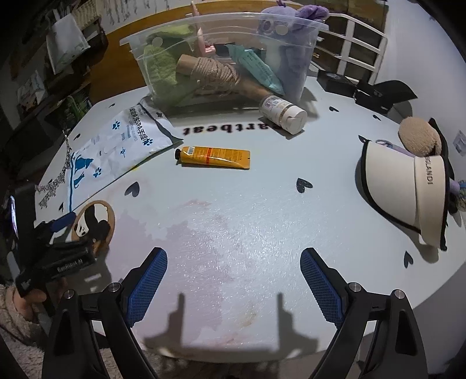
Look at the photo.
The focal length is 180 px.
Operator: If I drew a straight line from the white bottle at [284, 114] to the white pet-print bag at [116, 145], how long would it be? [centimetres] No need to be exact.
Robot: The distance is about 32 cm.
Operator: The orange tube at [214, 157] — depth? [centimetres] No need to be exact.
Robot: I'd say 25 cm.
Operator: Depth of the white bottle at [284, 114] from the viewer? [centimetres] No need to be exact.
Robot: The camera is 27 cm from the white bottle at [284, 114].
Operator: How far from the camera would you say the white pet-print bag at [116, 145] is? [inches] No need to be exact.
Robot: The camera is 11 in from the white pet-print bag at [116, 145].
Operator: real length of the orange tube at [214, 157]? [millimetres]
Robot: It's 113 mm long.
